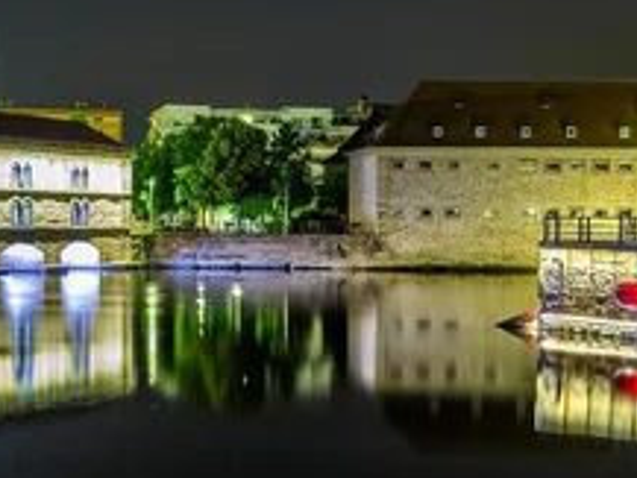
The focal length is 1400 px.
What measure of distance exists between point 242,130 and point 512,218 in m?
16.2

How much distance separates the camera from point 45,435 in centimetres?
1814

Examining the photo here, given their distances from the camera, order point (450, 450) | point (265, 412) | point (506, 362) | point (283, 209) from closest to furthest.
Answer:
1. point (450, 450)
2. point (265, 412)
3. point (506, 362)
4. point (283, 209)

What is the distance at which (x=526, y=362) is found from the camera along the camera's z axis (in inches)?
1055

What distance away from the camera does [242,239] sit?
69235 millimetres

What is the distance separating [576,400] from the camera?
21.4 metres

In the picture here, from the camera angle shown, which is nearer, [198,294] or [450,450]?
[450,450]

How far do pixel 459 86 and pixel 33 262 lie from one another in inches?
896

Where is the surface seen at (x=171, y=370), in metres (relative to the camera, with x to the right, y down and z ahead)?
(-2.69, 2.42, 25.47)

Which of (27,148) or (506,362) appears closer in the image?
(506,362)

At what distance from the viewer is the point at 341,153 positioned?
77.2 m

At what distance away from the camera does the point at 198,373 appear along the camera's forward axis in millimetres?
25140

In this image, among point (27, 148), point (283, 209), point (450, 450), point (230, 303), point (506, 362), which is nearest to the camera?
point (450, 450)

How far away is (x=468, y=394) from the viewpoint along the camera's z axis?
22.4m

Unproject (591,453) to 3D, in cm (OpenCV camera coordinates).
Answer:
(336, 263, 1700)

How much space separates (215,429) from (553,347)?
472 inches

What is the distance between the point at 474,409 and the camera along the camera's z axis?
20.8 m

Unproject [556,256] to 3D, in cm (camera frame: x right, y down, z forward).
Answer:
(607, 45, 3567)

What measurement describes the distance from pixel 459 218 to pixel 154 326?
114 ft

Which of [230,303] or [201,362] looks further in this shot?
[230,303]

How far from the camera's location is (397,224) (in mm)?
67550

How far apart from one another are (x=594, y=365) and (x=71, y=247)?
44197 mm

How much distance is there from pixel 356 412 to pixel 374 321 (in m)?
16.2
